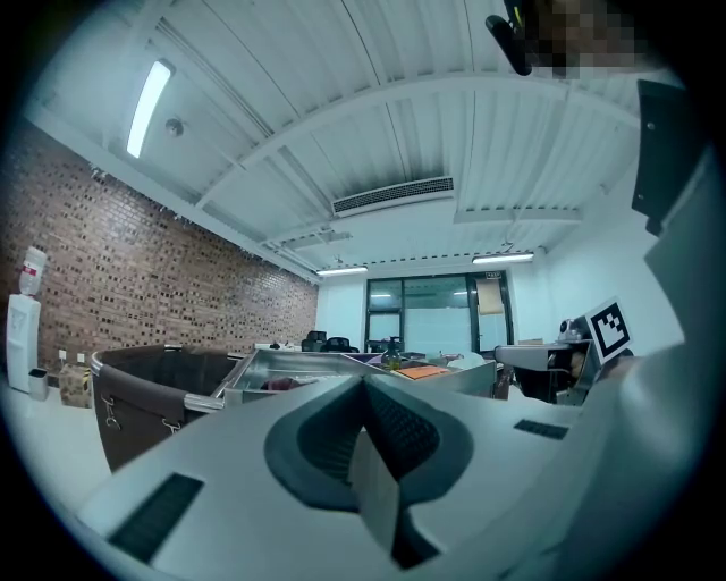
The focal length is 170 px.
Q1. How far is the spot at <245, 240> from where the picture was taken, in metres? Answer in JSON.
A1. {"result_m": 3.33}

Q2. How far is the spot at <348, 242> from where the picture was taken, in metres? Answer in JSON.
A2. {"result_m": 4.07}

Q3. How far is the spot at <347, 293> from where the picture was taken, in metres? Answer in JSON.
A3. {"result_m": 5.69}

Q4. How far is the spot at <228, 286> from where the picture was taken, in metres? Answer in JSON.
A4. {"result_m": 3.01}

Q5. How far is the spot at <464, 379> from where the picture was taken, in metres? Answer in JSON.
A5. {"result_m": 0.47}

